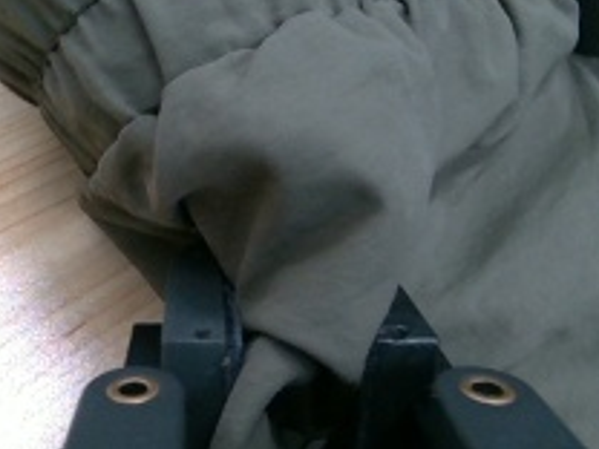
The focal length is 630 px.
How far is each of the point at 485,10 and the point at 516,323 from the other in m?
0.065

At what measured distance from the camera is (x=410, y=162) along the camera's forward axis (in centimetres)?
8.4

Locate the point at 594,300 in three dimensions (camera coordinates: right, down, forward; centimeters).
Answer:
(6.1, 1.6, 13.9)

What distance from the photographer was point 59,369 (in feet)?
0.339

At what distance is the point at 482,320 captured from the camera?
115 mm

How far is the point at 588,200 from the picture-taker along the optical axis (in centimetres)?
16.1

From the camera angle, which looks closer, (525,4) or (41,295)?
(41,295)

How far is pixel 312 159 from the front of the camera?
0.075 metres

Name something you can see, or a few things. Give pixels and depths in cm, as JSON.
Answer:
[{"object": "fabric", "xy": [312, 185], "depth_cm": 7.6}]

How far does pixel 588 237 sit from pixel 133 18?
116 mm

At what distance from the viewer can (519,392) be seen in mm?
73

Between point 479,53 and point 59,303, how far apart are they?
9.5 cm

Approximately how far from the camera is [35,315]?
106mm

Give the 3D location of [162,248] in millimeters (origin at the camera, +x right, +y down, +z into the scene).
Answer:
(-23, 4, 105)

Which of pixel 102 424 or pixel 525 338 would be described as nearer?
pixel 102 424

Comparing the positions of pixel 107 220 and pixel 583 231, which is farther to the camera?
pixel 583 231

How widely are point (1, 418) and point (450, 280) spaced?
0.083m

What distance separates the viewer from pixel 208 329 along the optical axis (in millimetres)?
76
